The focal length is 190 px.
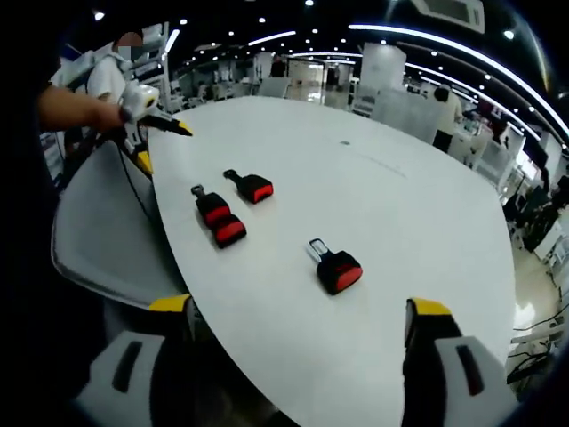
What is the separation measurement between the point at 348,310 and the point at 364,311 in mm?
24

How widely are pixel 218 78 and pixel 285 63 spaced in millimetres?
2046

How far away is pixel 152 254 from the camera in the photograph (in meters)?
0.248

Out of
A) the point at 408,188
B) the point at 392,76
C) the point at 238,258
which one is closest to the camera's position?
the point at 238,258

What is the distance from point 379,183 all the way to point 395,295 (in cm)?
29.6

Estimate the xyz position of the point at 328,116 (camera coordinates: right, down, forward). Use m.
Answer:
(0.213, -0.571, 0.943)

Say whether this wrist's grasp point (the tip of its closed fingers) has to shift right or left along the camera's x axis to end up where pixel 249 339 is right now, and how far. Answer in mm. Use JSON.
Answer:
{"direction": "left", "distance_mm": 53}

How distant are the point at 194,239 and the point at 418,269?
1.257 feet

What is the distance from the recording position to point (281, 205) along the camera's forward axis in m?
0.361

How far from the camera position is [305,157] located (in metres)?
0.514

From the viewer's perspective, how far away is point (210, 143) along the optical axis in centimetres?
61.4

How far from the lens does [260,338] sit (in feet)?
0.615

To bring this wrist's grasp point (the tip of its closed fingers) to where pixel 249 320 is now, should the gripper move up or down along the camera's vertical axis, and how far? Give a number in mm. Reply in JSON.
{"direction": "down", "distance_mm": 64}

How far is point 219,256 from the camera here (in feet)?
0.885

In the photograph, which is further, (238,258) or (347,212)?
(347,212)

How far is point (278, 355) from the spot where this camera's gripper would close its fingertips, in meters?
0.107

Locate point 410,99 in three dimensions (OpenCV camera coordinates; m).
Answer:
(0.747, -0.744, 0.826)

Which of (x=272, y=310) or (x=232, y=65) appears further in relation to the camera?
(x=232, y=65)

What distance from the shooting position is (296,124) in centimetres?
79.0

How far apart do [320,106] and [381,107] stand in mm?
451

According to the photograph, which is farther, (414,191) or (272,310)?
(414,191)

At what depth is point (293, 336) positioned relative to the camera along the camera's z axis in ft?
0.625

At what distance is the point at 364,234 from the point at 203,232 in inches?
11.04

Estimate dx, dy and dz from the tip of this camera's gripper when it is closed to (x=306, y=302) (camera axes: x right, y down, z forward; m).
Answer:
(0.016, 0.047, 0.098)

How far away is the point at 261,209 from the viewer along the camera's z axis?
34.9 cm

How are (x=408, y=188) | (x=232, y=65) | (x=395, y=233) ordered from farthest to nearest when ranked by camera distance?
(x=232, y=65) > (x=408, y=188) > (x=395, y=233)

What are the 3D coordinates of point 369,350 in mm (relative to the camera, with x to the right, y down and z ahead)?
(95, 161, 173)
